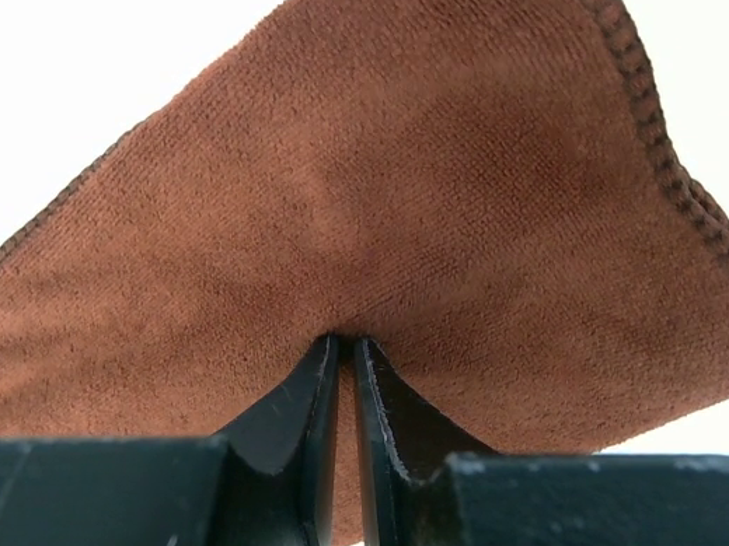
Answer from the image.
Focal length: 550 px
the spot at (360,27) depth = 10.8cm.
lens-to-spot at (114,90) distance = 12.8cm.
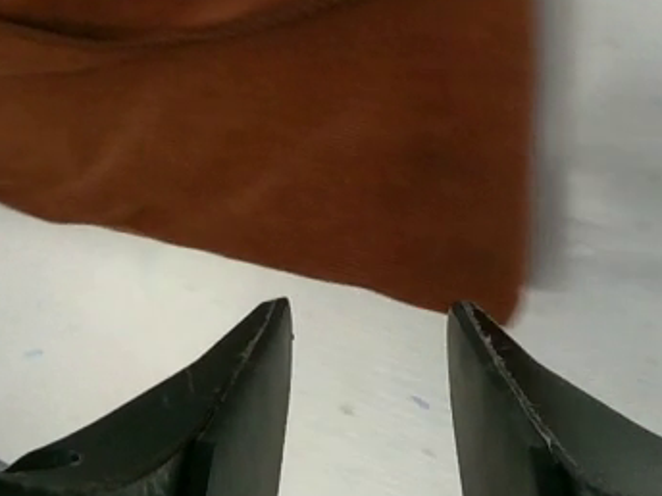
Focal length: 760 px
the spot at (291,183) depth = 23.1cm.
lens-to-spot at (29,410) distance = 39.3cm.
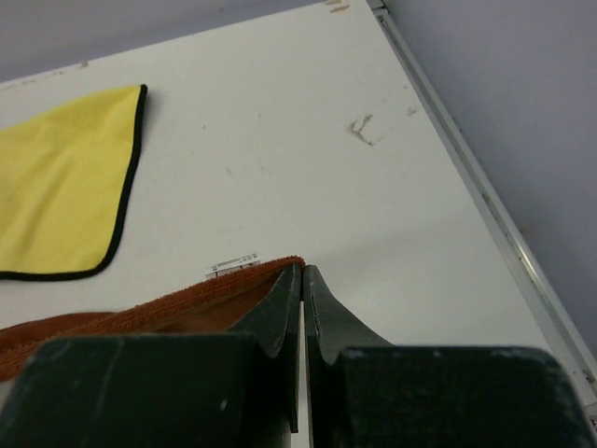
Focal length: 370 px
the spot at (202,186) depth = 45.0cm.
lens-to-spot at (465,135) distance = 49.6cm.
